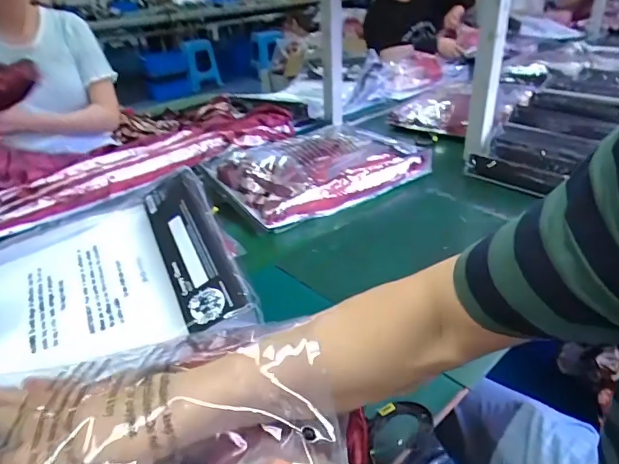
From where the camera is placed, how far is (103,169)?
1.006 meters

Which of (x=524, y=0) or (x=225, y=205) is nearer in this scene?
(x=225, y=205)

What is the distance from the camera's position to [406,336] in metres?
0.357

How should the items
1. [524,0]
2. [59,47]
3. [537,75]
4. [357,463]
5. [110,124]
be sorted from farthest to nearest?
[524,0], [537,75], [110,124], [59,47], [357,463]

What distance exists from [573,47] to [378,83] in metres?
1.222

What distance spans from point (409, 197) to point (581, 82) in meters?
0.464

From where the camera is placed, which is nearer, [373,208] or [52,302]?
[52,302]

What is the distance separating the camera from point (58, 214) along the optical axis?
88.1cm

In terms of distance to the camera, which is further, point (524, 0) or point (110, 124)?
point (524, 0)

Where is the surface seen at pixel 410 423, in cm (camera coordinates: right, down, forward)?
(9.3, 17.6, 42.3)

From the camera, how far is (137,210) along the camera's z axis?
2.424 feet

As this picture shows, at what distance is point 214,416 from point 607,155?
0.296 meters

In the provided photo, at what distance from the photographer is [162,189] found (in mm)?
734

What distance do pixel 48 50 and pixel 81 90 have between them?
11.7cm

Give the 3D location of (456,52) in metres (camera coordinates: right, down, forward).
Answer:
(0.695, -0.848, 2.177)

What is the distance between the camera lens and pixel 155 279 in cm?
63.9

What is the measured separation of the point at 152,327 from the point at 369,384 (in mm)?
330

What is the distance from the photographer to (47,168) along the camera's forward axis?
1130 millimetres

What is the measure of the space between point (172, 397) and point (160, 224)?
16.00 inches

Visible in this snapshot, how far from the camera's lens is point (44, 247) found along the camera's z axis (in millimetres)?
700

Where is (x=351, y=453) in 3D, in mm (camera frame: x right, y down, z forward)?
(34, 178, 371)

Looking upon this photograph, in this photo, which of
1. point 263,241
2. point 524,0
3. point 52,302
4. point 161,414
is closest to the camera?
point 161,414

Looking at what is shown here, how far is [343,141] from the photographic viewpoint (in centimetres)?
99.3
